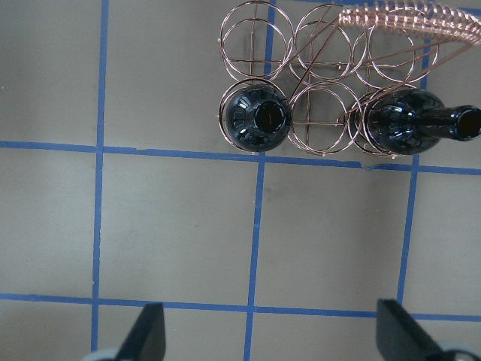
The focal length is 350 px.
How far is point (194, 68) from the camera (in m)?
0.510
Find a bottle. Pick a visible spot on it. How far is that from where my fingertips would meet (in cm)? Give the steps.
Where the fingertips would meet: at (268, 308), depth ≈ 16.0 cm
Bottle: at (408, 120), depth ≈ 34.6 cm
Ahead = object depth - fingertip depth = 34.6 - 16.0 = 18.6 cm
Right of the fingertips ≈ 15.2 cm
Down from the fingertips ≈ -11.8 cm
Total distance = √(ahead² + right² + down²) = √(18.6² + 15.2² + (-11.8)²) = 26.8 cm
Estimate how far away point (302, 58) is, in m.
0.513
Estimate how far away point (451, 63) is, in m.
0.518
